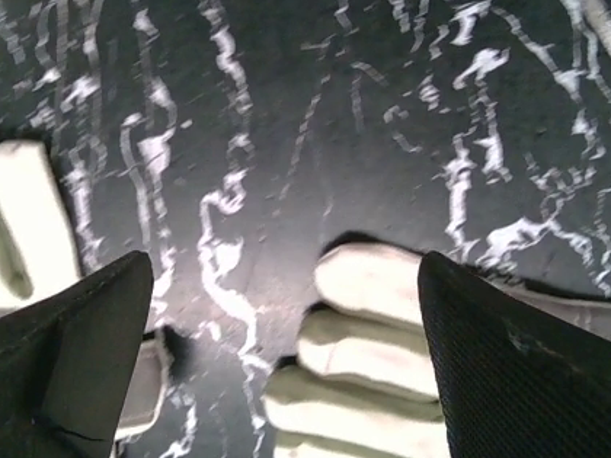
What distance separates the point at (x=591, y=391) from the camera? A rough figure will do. 7 centimetres
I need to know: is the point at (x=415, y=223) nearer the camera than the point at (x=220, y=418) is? Yep
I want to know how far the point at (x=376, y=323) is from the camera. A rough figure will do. 28 centimetres
